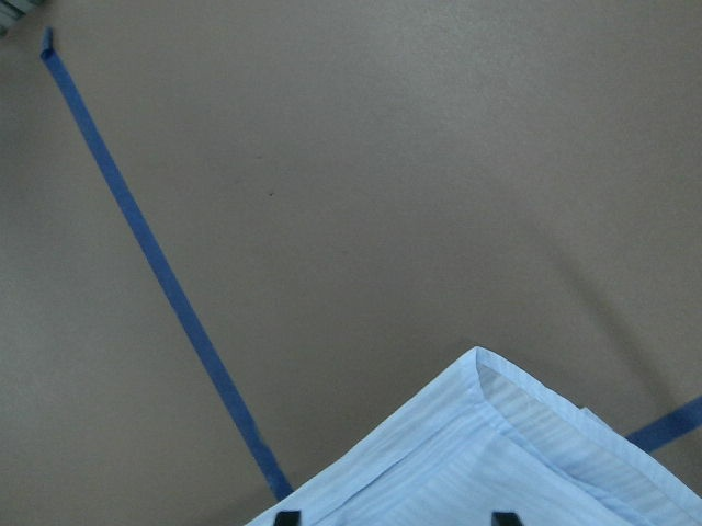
From the viewpoint of this photo, the spot at (614,346) is 22 centimetres away.
Along the optical axis, the spot at (165,210) is offset behind the spot at (612,373) by 6 centimetres.
Measured from the camera, the spot at (490,209) is 23 centimetres away.
In camera coordinates, the spot at (489,242) has a depth of 23 centimetres.
In camera coordinates, the spot at (465,63) has a depth of 24 centimetres.
As far as I can tell, the spot at (233,293) is 26 centimetres from the camera.
The 3D distance between the spot at (233,293) and the spot at (612,373) comes to 18 centimetres.
